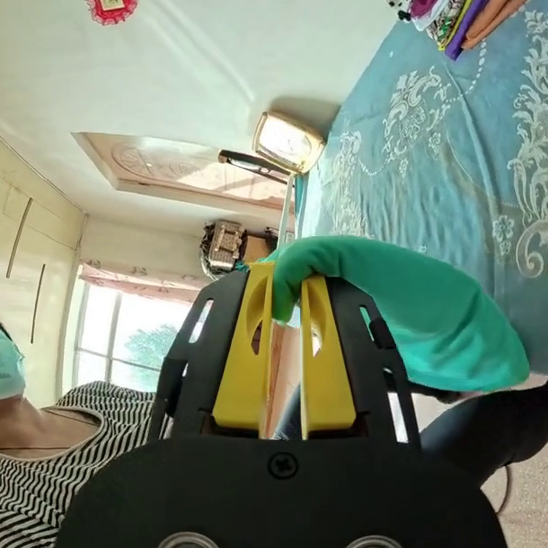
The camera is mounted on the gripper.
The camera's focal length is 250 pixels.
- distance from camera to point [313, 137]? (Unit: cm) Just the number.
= 114.5
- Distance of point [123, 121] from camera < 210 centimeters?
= yes
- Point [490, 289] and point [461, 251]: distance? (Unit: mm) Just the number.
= 89
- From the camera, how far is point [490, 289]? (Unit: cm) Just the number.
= 26.9
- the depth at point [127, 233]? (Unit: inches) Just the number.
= 126.3
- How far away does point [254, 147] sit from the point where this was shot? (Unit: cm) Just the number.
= 138.0
